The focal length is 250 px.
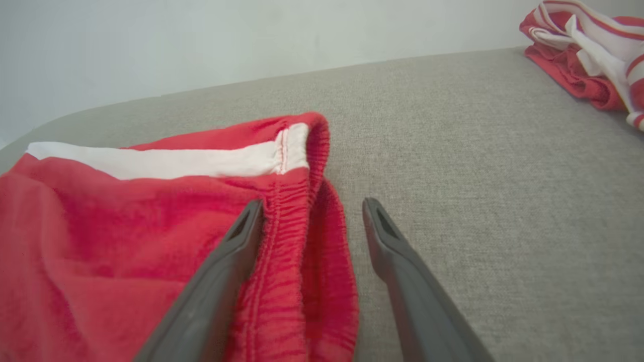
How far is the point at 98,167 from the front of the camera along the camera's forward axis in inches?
6.38

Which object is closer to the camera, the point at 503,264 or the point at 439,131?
the point at 503,264

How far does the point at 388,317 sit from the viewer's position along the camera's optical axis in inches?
3.96

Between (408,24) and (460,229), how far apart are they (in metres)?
0.436

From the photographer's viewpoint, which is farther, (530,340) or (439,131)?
(439,131)

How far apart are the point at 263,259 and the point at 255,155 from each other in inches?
2.52

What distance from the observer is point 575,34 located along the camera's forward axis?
0.185m

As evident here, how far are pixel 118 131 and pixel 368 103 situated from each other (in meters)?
0.268

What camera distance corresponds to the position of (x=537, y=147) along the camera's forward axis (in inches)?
5.74

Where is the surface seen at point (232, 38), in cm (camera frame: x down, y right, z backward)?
(-30.9, -17.4, -46.2)

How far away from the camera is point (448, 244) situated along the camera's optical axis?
0.377 feet

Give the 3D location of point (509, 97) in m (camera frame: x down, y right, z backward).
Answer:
(-0.081, 0.146, -0.188)

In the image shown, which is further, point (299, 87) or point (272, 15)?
point (272, 15)

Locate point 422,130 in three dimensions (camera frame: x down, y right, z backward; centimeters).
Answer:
(-5.0, 7.0, -17.4)

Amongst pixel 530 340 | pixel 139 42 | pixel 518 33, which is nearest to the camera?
pixel 530 340

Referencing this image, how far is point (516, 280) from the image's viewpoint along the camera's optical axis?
100 millimetres

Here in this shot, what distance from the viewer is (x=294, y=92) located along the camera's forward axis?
0.867ft

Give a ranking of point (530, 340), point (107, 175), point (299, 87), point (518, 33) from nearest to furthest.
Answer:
point (530, 340), point (107, 175), point (299, 87), point (518, 33)

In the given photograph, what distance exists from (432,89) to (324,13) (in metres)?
0.315

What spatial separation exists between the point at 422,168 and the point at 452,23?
15.99 inches

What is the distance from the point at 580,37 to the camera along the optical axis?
182 millimetres

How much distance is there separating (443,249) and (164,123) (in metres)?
0.282

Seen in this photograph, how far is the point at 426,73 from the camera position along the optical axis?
247 mm
